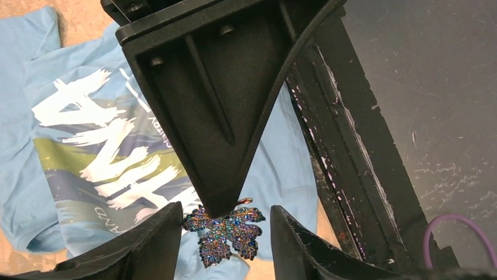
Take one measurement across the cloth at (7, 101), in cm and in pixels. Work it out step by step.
Real size ≈ 31.5 cm
Endpoints: (6, 19), (9, 241)
Apparent size = √((9 − 6)² + (241 − 19)²) = 222 px
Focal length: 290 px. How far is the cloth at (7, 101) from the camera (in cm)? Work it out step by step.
Depth = focal length × real size ÷ apparent size = 290 × 31.5 ÷ 222 = 41.1 cm
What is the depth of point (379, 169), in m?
0.429
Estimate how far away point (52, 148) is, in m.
0.389
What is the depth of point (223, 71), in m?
0.117
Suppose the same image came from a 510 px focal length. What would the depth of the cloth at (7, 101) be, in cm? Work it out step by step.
Depth = focal length × real size ÷ apparent size = 510 × 31.5 ÷ 222 = 72.4 cm
